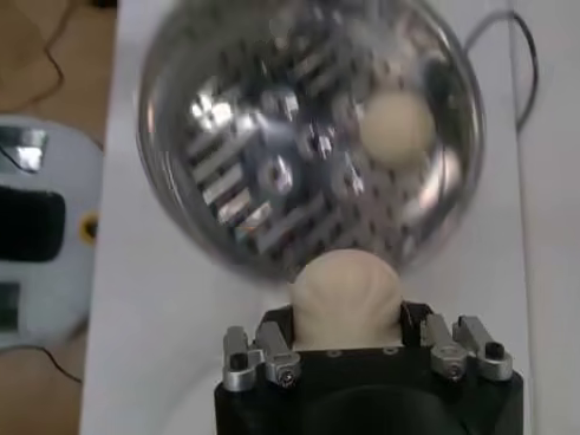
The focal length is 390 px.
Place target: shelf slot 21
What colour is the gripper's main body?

Black

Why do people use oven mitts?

People use oven mitts to protect their hands from hot cookware.

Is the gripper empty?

No, the gripper is holding a pale, rounded item.

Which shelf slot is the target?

The target is shelf slot 21.

Which of the surface at (311, 33) and the held baozi near (346, 298) is at the front, depth-wise?

held baozi near (346, 298)

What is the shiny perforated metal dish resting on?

A white table

